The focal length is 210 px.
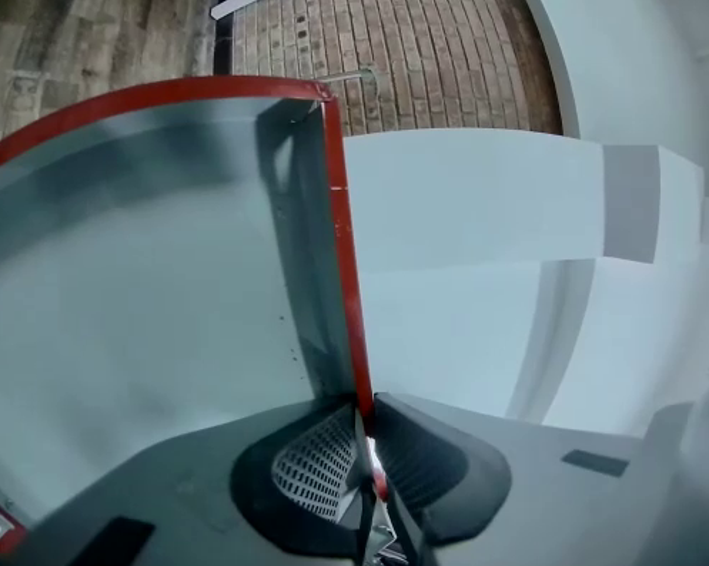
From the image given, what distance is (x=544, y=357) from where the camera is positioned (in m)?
0.84

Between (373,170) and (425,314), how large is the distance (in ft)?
1.95

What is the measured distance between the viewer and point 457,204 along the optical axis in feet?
1.86

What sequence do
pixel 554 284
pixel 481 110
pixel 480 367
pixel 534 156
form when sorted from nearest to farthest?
pixel 534 156 → pixel 481 110 → pixel 554 284 → pixel 480 367

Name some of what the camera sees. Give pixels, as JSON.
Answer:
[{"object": "grey panel", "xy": [114, 298]}]

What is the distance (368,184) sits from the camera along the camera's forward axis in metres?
0.58

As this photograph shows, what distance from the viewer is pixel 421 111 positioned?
641 mm

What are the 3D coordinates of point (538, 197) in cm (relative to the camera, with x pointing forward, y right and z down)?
(51.6, 56.2, -26.7)

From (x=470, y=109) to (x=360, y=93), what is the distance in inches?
15.96

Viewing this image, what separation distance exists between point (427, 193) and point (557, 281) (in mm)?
744

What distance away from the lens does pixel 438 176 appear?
0.55 meters

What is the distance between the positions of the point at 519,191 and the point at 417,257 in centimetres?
37.9

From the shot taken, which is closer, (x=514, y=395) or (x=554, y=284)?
(x=554, y=284)

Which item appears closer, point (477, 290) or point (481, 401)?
point (477, 290)

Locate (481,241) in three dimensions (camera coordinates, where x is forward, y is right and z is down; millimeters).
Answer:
(590, 383, -127)

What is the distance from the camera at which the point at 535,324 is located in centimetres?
80.9

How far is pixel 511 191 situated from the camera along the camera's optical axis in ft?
1.73

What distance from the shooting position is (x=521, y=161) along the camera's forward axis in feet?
1.62
